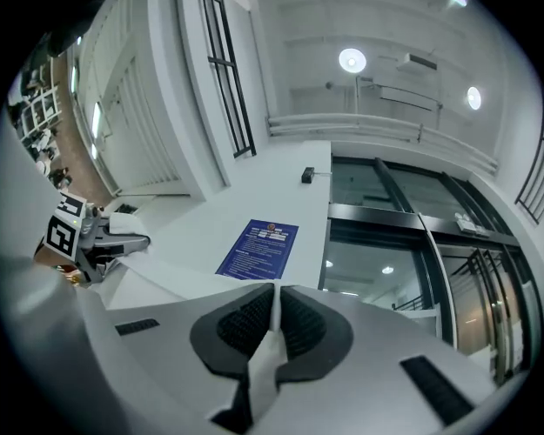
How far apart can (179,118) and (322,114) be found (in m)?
2.648

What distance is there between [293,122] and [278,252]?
118.69 inches

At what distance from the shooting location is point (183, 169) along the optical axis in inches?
39.48

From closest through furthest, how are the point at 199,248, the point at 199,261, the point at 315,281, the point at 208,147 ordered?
1. the point at 315,281
2. the point at 199,261
3. the point at 199,248
4. the point at 208,147

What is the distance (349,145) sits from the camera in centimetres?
220.6

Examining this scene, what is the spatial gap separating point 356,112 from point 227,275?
3.624 m

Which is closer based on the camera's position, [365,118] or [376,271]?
[376,271]

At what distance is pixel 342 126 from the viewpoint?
215.8 centimetres

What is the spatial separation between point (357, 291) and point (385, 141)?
2.999m

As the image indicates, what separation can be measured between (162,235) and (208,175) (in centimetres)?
66.5

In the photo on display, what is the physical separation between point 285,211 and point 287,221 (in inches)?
3.61

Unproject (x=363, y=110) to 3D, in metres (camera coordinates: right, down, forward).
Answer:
(2.089, -2.486, 2.152)

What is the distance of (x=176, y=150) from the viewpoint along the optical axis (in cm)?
88.0

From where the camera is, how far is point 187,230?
34.23 inches

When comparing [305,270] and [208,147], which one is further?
[208,147]

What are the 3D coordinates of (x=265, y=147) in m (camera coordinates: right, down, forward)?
(-0.148, -1.428, 2.495)

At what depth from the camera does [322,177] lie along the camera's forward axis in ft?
3.600

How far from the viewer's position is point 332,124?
2239mm

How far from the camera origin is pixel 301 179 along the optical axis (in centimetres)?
105.9

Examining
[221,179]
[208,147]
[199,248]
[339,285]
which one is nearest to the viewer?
[199,248]

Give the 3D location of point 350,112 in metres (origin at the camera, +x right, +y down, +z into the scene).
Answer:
(1.924, -2.628, 2.450)

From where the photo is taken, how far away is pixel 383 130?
74.47 inches
